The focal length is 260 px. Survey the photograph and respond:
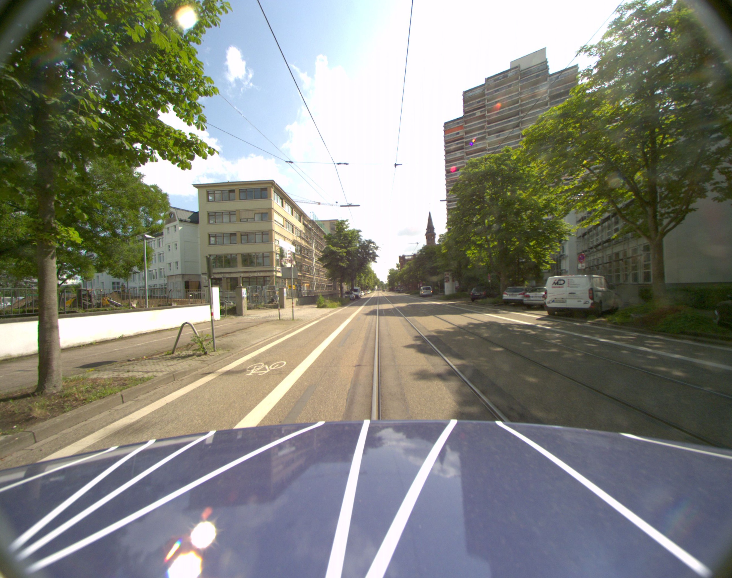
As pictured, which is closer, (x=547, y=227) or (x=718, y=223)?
(x=718, y=223)

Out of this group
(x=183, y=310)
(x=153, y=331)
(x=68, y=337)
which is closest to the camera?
(x=68, y=337)

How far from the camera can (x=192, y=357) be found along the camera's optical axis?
664cm

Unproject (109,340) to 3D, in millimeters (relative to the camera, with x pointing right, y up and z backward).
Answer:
(-8555, -1601, -8519)

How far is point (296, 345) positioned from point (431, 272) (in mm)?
50931

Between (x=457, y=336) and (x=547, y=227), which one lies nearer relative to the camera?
(x=457, y=336)

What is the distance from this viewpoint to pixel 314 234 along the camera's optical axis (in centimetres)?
7340

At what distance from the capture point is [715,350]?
20.5ft

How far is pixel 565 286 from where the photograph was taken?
11.7 metres

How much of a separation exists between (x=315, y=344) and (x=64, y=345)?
7025 mm

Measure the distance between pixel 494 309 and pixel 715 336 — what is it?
11672 mm

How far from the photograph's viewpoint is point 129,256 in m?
14.5

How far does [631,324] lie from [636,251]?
57.8 feet

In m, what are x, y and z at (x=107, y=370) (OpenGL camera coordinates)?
(-5.92, -1.80, -5.85)

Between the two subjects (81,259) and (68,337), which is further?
(81,259)

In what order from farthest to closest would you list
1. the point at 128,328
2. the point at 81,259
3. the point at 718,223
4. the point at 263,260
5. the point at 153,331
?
the point at 263,260 > the point at 81,259 > the point at 718,223 > the point at 153,331 > the point at 128,328

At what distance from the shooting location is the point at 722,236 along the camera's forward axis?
14.9m

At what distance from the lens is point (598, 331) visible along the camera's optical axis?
9.10 m

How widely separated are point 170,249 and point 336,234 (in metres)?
43.0

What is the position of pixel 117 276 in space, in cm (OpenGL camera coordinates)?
(-1593, 97, -1640)

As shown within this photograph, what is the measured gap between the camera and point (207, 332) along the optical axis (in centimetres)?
1099

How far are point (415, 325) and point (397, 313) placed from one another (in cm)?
620

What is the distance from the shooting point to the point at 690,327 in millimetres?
7300
